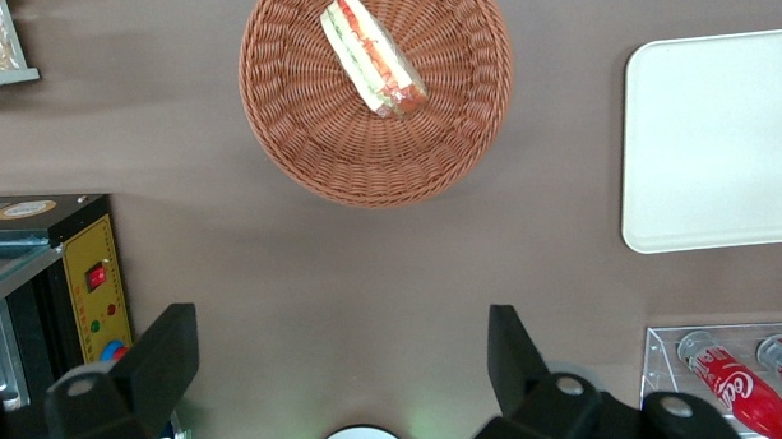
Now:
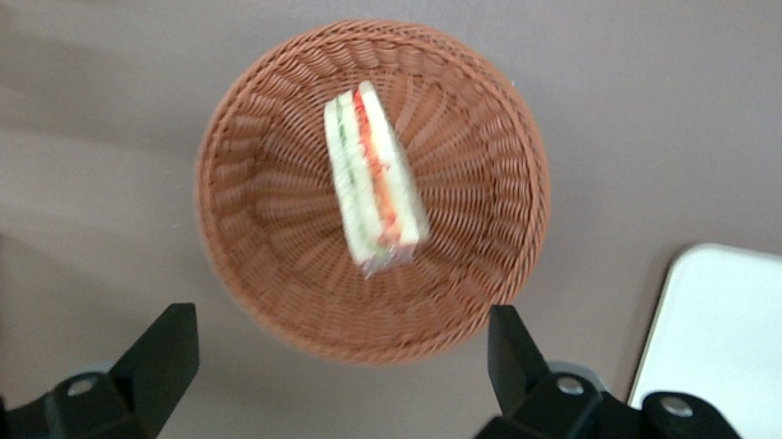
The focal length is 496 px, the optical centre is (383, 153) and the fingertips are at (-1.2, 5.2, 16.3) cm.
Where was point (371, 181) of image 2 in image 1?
[368, 55]
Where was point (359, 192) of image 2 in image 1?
[361, 65]
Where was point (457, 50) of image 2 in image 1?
out of view
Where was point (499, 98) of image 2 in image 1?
out of view
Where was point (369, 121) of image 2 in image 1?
[355, 15]
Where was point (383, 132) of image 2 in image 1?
[367, 19]
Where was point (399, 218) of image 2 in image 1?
[394, 71]
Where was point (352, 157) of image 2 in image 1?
[350, 44]
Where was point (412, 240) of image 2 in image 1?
[409, 84]
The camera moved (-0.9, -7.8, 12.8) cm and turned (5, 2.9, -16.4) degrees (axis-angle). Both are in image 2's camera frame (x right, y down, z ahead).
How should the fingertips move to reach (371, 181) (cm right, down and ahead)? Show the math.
Match in image 1: (368, 55)
Lens distortion: small
Corrected for the turn = (368, 55) rotated by (-5, -2.9, 16.4) degrees = (365, 95)
Shift in y = 95 − 181 = -86 px
Pixels from centre = 95 − 153 = -58 px
Depth = (focal length × move down − pixels from centre × move ahead) ÷ shift = (496 × (-7.8) − (-58) × 12.8) ÷ (-86) = (-3868.8 − (-742.4)) ÷ (-86) = -3126.4 ÷ (-86) = 36.4 cm
Right of the camera = (x − centre x) × depth ÷ focal length = (371 − 383) × 36.4 ÷ 496 = -0.9 cm
Down from the camera = (y − centre y) × depth ÷ focal length = (181 − 153) × 36.4 ÷ 496 = 2.1 cm
Offset = (right, down, depth) − fingertips = (-0.9, 2.1, 36.4) − (-1.2, 5.2, 16.3) = (0.3, -3.1, 20.1) cm
If I closed now, would that point be between the fingertips? no
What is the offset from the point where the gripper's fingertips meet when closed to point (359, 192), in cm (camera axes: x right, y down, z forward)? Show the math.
Match in image 1: (361, 65)
Lens distortion: small
Corrected for the turn = (361, 65) rotated by (-5, -2.9, 16.4) degrees = (356, 102)
Shift in y = 102 − 192 = -90 px
Pixels from centre = 102 − 153 = -51 px
Depth = (focal length × move down − pixels from centre × move ahead) ÷ shift = (496 × (-7.8) − (-51) × 12.8) ÷ (-90) = (-3868.8 − (-652.8)) ÷ (-90) = -3216 ÷ (-90) = 35.7 cm
Right of the camera = (x − centre x) × depth ÷ focal length = (359 − 383) × 35.7 ÷ 496 = -1.7 cm
Down from the camera = (y − centre y) × depth ÷ focal length = (192 − 153) × 35.7 ÷ 496 = 2.8 cm
Offset = (right, down, depth) − fingertips = (-1.7, 2.8, 35.7) − (-1.2, 5.2, 16.3) = (-0.5, -2.4, 19.4) cm
If I closed now, would that point be between the fingertips? no
